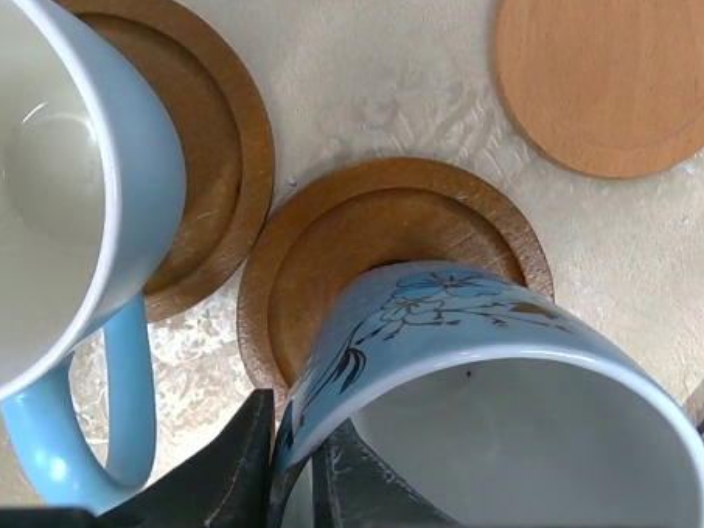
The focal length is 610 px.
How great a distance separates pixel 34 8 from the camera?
3.65 inches

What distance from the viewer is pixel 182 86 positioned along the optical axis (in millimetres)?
194

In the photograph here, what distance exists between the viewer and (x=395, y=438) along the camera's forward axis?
184 mm

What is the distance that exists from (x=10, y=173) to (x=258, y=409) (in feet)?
0.418

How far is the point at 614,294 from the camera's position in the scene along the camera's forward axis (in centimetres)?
22.3

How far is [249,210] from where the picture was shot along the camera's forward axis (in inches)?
7.90

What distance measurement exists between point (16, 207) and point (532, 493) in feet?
0.584

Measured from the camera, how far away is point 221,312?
0.215 m

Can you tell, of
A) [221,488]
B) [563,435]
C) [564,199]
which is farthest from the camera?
[564,199]

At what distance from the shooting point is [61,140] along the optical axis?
0.629 feet

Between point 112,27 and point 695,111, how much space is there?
7.57 inches

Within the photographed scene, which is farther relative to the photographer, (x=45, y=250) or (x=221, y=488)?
(x=45, y=250)

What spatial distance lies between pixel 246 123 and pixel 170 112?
2.5cm

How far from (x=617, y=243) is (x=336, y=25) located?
0.407 feet

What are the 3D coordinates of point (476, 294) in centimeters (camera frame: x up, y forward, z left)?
(-0.6, 12.5, -2.5)

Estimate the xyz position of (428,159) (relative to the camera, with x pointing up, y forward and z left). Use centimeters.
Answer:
(3.4, 20.3, -2.5)

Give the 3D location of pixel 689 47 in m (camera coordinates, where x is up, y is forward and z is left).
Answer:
(0.071, 0.205, -0.111)

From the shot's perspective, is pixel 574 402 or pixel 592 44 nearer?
pixel 574 402

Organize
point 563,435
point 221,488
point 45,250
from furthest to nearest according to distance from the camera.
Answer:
point 45,250
point 563,435
point 221,488

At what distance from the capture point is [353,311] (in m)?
0.150

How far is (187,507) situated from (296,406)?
42 mm

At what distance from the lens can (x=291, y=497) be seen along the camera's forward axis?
9.6 centimetres

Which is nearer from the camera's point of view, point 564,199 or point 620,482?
point 620,482
